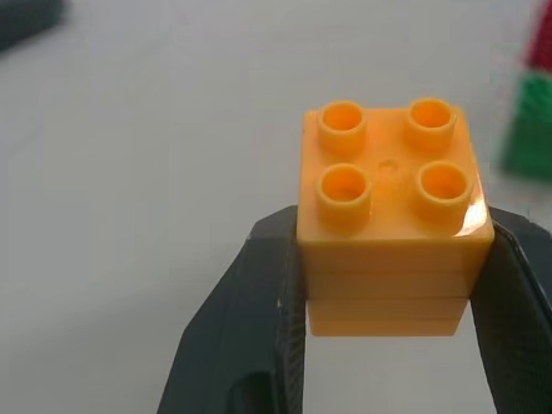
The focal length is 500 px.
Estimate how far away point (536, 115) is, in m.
0.233
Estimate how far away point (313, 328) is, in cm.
10.2
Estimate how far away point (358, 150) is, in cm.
9.0
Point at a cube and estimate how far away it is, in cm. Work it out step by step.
Location: (389, 212)
Endpoints: (298, 217), (490, 217)
Apparent size = 490 - 298 = 192 px
Real size ≈ 3.2 cm
Distance = focal length * real size / apparent size = 500 * 3.2 / 192 = 8.3 cm
